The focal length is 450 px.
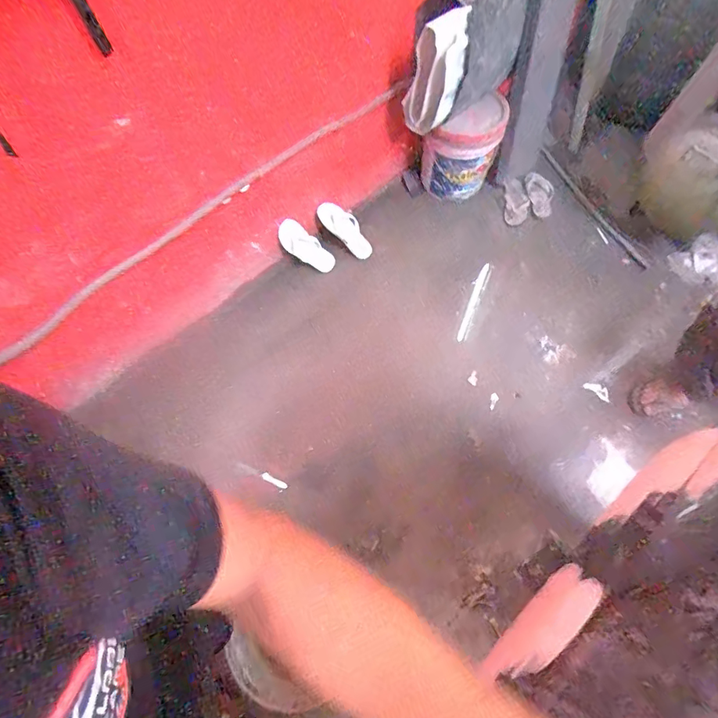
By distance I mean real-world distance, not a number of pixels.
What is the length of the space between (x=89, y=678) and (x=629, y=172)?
2.172 m

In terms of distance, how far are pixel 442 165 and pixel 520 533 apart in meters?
1.341

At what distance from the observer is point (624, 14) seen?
1.631 meters

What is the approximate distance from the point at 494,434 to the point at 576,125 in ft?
4.209

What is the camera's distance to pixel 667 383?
139.1 centimetres

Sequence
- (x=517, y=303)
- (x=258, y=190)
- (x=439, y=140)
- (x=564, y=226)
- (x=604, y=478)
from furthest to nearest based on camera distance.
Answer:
(x=517, y=303) → (x=564, y=226) → (x=439, y=140) → (x=258, y=190) → (x=604, y=478)

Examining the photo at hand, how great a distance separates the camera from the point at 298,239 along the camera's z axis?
5.127 ft

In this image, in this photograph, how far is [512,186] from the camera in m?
1.882

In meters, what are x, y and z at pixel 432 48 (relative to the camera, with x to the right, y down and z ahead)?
(0.225, -0.950, 1.386)

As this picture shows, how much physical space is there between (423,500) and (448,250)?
45.49 inches

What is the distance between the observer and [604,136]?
181.7 cm

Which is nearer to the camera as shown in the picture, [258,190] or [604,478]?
[604,478]

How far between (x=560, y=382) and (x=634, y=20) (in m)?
1.344

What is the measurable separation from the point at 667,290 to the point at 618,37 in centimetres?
95.2

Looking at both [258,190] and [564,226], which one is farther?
[564,226]

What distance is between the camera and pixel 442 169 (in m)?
1.774

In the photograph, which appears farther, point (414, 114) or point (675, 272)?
point (675, 272)

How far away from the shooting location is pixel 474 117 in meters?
1.652

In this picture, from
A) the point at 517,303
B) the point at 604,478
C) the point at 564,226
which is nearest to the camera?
the point at 604,478

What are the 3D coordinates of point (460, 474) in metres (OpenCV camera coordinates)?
(0.320, 0.362, 1.422)

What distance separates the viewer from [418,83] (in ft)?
4.684

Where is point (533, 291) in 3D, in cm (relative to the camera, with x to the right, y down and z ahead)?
(77.8, -29.9, 201.8)

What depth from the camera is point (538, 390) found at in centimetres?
152.9
